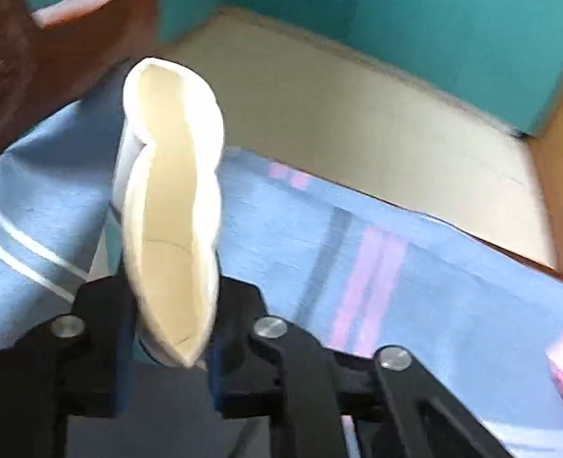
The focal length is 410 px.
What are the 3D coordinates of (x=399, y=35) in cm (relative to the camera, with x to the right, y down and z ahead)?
(44.6, -63.0, 127.2)

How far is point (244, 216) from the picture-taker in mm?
216

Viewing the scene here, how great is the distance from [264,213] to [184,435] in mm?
121

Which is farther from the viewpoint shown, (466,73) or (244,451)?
(466,73)

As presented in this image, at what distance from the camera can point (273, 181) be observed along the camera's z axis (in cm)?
23.3

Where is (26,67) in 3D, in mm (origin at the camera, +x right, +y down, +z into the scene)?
(-96, -60, 125)

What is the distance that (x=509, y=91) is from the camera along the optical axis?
1.291 m

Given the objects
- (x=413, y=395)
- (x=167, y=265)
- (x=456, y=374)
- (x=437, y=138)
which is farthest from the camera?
(x=437, y=138)

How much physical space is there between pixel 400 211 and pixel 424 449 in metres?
0.193

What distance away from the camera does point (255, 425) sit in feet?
0.510

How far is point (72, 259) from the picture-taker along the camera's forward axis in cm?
17.2

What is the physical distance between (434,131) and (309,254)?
3.926 feet

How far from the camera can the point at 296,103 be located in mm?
1121

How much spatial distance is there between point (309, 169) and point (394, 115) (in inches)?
17.66

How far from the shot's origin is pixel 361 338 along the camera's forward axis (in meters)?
0.191

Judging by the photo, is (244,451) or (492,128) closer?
(244,451)

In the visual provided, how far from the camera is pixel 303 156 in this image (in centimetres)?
99.4

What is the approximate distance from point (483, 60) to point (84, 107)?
143.5 centimetres

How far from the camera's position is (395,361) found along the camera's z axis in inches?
3.12

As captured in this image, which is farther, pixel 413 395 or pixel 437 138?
pixel 437 138

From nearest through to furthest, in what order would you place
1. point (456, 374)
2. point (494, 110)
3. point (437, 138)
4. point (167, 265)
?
point (167, 265), point (456, 374), point (437, 138), point (494, 110)

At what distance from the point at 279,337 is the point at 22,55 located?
135 mm

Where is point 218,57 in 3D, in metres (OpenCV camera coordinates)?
(-0.179, -0.519, 1.157)
